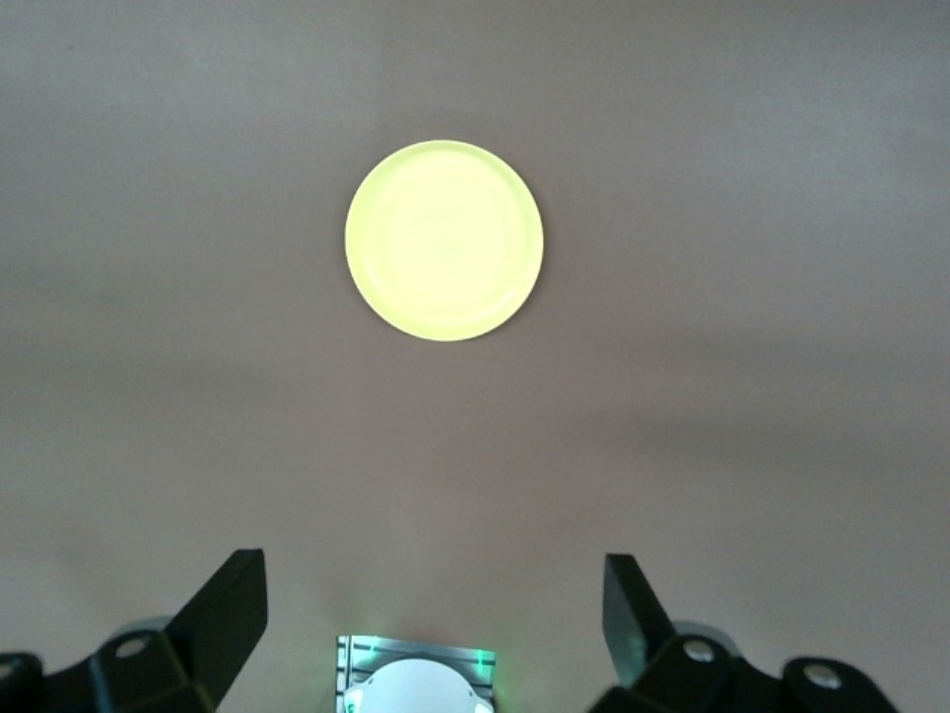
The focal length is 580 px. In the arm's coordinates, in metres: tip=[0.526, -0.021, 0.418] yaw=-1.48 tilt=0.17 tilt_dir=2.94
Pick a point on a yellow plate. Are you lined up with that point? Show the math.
Yellow plate: at (443, 222)
Going straight down, the gripper lands at: (483, 302)
Error right in the picture ≈ -0.037 m
Error up in the picture ≈ 0.078 m
Picture right, in the arm's axes = (cos(yaw), sin(yaw)) = (cos(-1.48), sin(-1.48)) = (0.091, -0.996)
Picture up, in the arm's axes = (-sin(yaw), cos(yaw)) = (0.996, 0.091)
Move = error right × picture right + error up × picture up = -0.037 × (0.091, -0.996) + 0.078 × (0.996, 0.091) = (0.074, 0.044) m
Goal = tip + move = (0.526, -0.021) + (0.074, 0.044) = (0.600, 0.023) m
Distance to move = √(0.074² + 0.044²) = 0.086 m
Lined up (within 0.02 m)? 0.086 ≥ 0.02, so no
